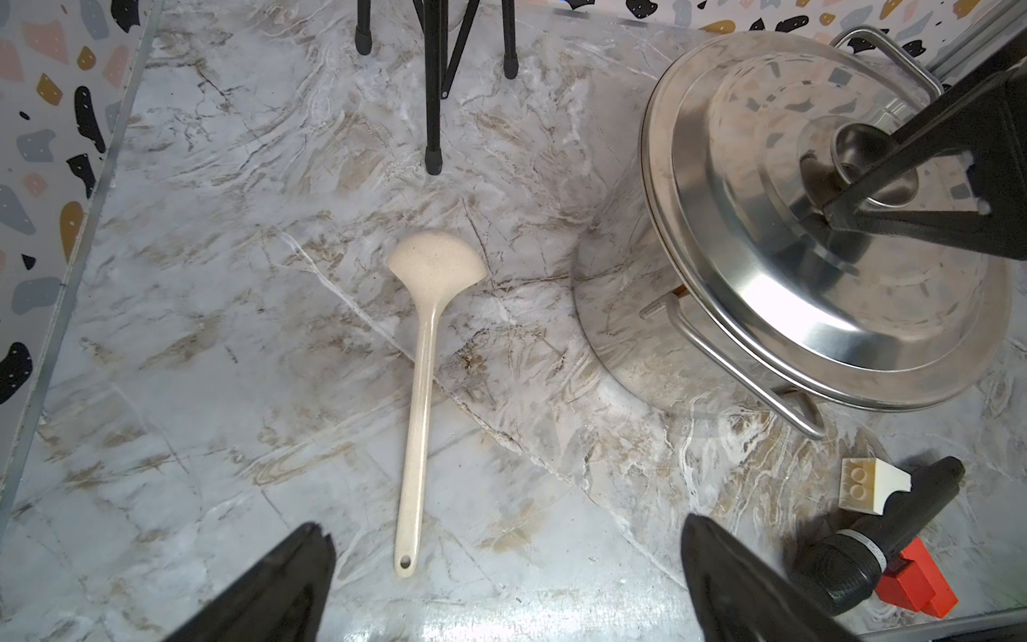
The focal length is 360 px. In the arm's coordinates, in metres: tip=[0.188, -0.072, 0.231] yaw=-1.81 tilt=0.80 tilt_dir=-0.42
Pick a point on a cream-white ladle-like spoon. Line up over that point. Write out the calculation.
Cream-white ladle-like spoon: at (433, 261)
Where the gripper would land: (460, 486)
Error right in the picture ≈ -0.031 m
Error up in the picture ≈ 0.163 m
Picture right, in the arm's axes = (cos(yaw), sin(yaw)) = (cos(-1.81), sin(-1.81)) = (-0.237, -0.972)
Picture up, in the arm's axes = (-sin(yaw), cos(yaw)) = (0.972, -0.237)
Move = error right × picture right + error up × picture up = -0.031 × (-0.237, -0.972) + 0.163 × (0.972, -0.237) = (0.166, -0.008) m
Target = tip + move = (0.188, -0.072) + (0.166, -0.008) = (0.354, -0.080) m
Length of the move = √(0.166² + (-0.008)²) = 0.166 m
Lined up before the move (within 0.02 m)? 0.166 ≥ 0.02, so no
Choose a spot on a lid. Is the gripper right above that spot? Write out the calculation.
Lid: at (875, 319)
Where the gripper would land: (460, 486)
Error right in the picture ≈ 0.215 m
Error up in the picture ≈ 0.088 m
Picture right, in the arm's axes = (cos(yaw), sin(yaw)) = (cos(-1.81), sin(-1.81)) = (-0.237, -0.972)
Picture up, in the arm's axes = (-sin(yaw), cos(yaw)) = (0.972, -0.237)
Move = error right × picture right + error up × picture up = 0.215 × (-0.237, -0.972) + 0.088 × (0.972, -0.237) = (0.035, -0.230) m
Target = tip + move = (0.188, -0.072) + (0.035, -0.230) = (0.223, -0.302) m
Length of the move = √(0.035² + (-0.230)²) = 0.233 m
Lined up (within 0.02 m)? 0.233 ≥ 0.02, so no
